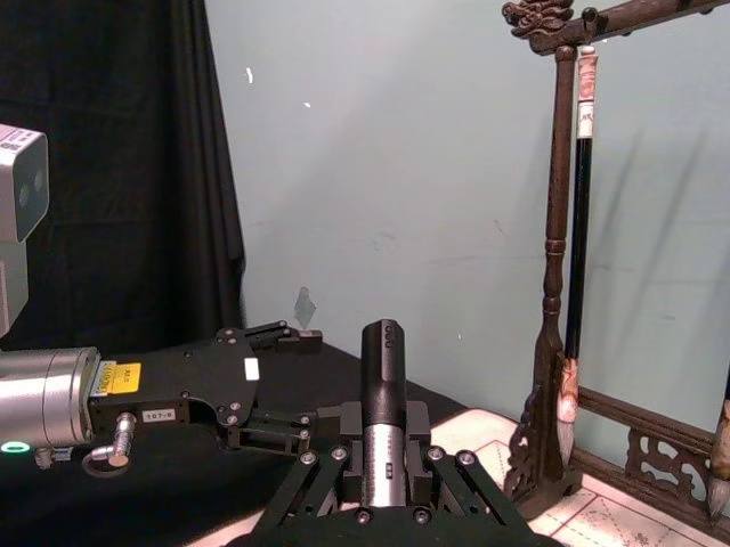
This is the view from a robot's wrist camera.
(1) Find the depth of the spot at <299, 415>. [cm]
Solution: 26.9 cm
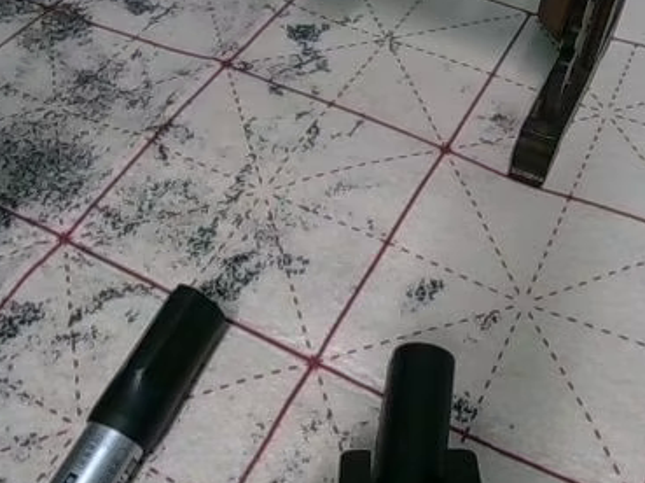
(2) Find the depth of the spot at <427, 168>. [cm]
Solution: 25.5 cm
